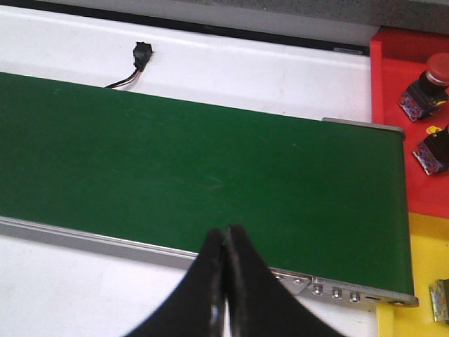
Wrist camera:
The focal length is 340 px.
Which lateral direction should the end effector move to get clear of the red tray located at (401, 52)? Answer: left
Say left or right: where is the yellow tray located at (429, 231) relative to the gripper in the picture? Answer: right
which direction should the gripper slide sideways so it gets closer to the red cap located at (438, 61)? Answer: right
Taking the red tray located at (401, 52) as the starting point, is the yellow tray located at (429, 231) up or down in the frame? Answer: down
